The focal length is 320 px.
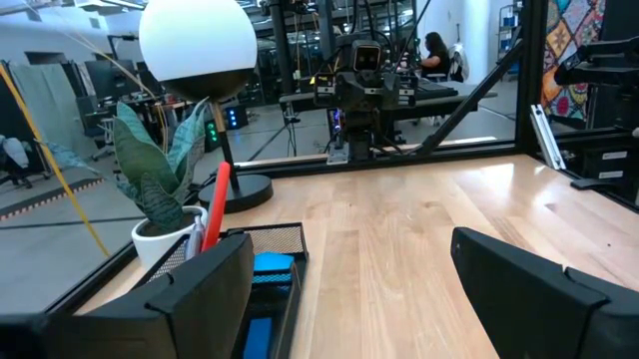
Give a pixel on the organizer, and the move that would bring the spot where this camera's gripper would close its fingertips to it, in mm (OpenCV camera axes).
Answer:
[270, 264], offset (-73, 80, 280)

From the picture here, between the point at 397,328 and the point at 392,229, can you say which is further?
the point at 392,229

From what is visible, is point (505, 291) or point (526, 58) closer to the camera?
point (505, 291)

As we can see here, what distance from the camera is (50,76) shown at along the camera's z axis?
4.75 meters

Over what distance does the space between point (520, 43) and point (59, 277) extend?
2.86m

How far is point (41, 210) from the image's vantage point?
3.59 meters

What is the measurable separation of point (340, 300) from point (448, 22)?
541.8cm

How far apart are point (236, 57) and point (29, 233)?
3654mm

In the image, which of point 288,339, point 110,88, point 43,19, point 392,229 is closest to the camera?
point 288,339

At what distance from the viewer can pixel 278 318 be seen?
327 millimetres

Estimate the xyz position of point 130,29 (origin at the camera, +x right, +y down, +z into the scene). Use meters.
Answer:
(-3.027, -2.423, 5.048)

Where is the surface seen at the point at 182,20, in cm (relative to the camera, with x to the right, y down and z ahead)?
(-22.2, -25.8, 51.0)

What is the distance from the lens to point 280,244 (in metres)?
0.44

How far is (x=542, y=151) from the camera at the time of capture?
65.2 cm

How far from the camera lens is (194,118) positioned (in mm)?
439

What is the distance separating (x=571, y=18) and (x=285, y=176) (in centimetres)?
400.9

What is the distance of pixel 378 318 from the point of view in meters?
0.32

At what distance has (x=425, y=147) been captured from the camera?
2.401 feet
